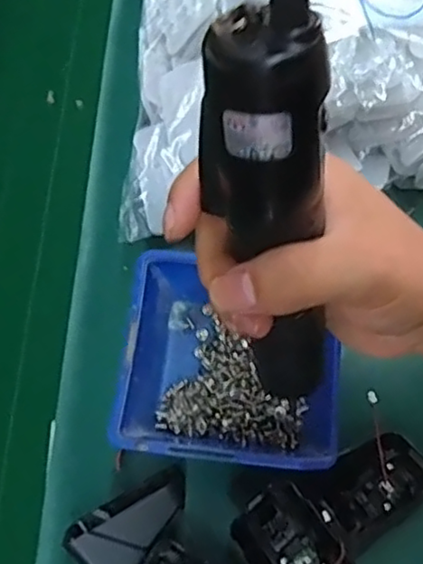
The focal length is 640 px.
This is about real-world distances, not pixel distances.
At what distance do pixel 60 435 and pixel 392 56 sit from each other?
31.2 centimetres

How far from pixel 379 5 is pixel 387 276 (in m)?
0.228

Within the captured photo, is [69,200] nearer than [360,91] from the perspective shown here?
No

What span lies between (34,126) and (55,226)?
0.300 feet

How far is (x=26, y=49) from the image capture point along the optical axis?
0.525m

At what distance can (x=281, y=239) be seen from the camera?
0.229m

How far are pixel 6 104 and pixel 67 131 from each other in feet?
0.204

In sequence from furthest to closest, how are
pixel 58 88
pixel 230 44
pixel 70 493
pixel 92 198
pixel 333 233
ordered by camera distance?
pixel 58 88 > pixel 92 198 > pixel 70 493 > pixel 333 233 > pixel 230 44

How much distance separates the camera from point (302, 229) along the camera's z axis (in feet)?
0.746

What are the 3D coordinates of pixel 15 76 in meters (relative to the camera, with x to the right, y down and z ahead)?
(-0.162, -0.171, 0.522)

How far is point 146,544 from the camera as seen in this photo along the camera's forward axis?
368 millimetres

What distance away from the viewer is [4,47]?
52.9 centimetres

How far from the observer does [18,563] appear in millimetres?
418

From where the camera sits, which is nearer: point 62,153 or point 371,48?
point 371,48

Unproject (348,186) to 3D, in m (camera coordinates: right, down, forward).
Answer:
(0.054, -0.038, 0.248)

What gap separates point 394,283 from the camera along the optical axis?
0.760ft

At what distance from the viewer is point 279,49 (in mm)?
175

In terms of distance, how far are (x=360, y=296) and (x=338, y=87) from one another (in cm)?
19.6

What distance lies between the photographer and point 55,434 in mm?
420

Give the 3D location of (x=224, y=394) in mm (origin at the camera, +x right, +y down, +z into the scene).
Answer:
(8, 67, 405)

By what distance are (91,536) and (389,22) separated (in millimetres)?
340

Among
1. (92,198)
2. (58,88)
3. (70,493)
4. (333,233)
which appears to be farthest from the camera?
(58,88)

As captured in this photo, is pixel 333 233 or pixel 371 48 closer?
pixel 333 233
